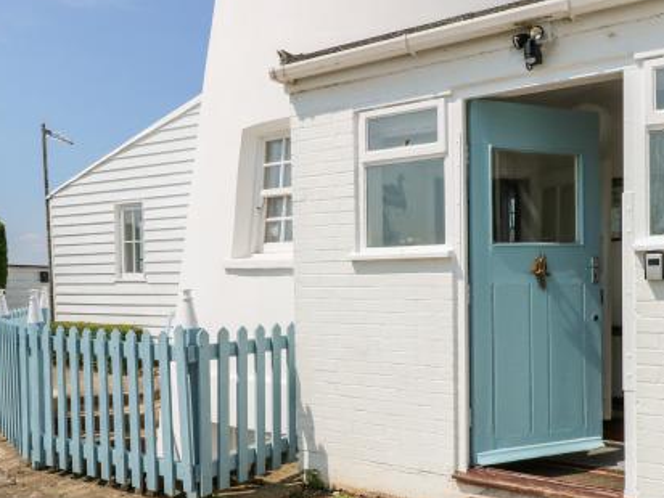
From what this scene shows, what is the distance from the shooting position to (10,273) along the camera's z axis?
60.6 ft

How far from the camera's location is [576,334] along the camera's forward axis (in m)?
4.57

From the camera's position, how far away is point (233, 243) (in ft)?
23.2

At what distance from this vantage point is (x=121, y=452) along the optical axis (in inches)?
213

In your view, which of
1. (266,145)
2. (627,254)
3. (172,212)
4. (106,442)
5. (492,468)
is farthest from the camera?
(172,212)

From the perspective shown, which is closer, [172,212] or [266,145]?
[266,145]

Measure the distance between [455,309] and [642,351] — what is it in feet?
4.46

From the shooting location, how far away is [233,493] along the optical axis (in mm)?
5125

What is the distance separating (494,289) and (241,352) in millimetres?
2190

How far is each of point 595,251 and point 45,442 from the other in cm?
532

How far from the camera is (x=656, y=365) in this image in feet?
11.5

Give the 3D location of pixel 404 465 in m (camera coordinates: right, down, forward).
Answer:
(0.57, 1.70, 4.63)

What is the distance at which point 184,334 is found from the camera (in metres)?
5.05

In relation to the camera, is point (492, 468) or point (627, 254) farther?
point (492, 468)

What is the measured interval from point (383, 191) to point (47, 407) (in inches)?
151

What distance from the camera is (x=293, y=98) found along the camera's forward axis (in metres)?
5.48

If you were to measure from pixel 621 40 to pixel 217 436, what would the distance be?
4.27 meters

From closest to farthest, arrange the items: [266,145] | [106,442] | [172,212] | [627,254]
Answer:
[627,254] < [106,442] < [266,145] < [172,212]

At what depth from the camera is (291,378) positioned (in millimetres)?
5483

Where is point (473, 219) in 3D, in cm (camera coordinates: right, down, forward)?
(106, -22, 446)

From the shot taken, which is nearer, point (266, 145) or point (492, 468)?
point (492, 468)

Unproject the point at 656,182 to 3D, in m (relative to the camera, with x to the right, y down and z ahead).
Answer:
(2.02, -0.42, 3.59)

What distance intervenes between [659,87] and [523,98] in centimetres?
144
